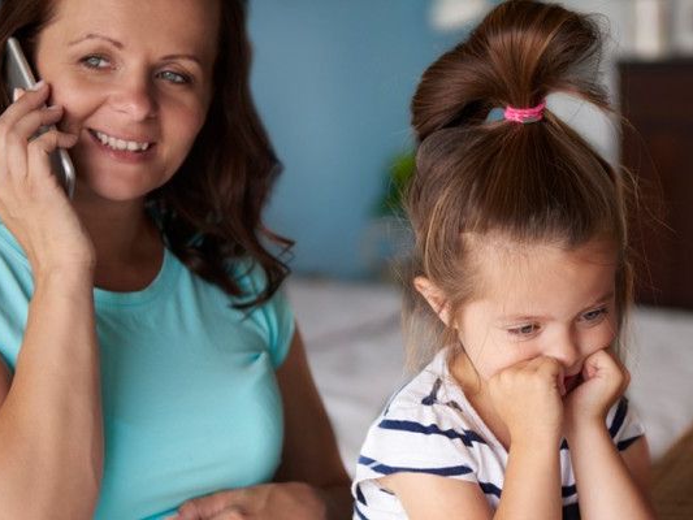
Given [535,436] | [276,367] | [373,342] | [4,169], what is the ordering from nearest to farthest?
[535,436], [4,169], [276,367], [373,342]

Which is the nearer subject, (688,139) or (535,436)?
(535,436)

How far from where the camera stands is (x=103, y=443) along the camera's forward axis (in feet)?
4.41

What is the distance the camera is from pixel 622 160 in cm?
464

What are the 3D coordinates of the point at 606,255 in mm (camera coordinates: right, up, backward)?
(247, 4, -1237)

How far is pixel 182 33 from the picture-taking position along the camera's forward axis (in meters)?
1.49

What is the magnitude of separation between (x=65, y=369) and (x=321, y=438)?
18.7 inches

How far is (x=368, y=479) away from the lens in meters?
1.28

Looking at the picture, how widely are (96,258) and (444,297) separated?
43 centimetres

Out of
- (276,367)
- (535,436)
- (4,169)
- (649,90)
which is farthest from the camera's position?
(649,90)

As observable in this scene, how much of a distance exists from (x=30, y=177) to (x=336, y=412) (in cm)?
135

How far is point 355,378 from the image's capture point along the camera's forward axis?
2.93 metres

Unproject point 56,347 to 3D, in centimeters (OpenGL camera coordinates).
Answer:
(-29, -9, -130)

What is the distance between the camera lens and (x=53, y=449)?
4.23 feet

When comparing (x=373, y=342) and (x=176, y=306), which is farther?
(x=373, y=342)

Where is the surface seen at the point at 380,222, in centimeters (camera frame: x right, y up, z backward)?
(13, 14, -490)

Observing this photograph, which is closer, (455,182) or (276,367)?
(455,182)

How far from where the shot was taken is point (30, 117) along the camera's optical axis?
1.39 metres

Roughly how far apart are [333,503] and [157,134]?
48 cm

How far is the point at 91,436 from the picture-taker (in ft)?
4.33

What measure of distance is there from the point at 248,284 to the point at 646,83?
131 inches

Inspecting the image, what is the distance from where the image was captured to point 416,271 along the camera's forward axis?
1.35m

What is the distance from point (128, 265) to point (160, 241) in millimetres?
90
